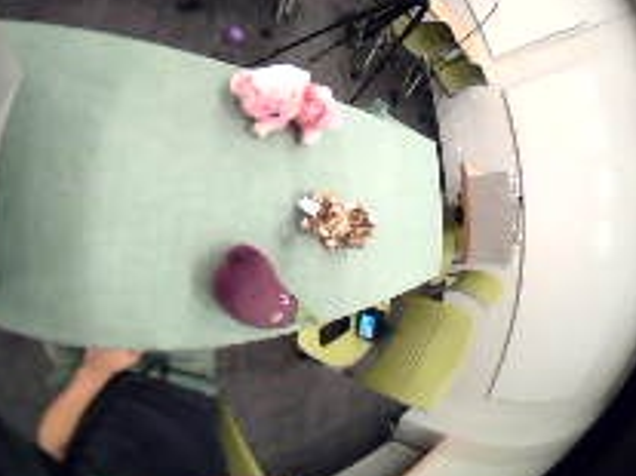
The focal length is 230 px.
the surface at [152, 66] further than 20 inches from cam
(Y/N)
N
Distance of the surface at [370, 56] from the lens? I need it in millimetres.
1387 millimetres
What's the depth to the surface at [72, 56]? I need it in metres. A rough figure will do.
0.12 metres
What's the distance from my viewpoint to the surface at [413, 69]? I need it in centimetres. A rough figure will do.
196 centimetres
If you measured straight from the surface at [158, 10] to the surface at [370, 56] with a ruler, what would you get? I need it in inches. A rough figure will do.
57 inches
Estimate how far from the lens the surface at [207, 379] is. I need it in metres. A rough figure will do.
0.52 metres
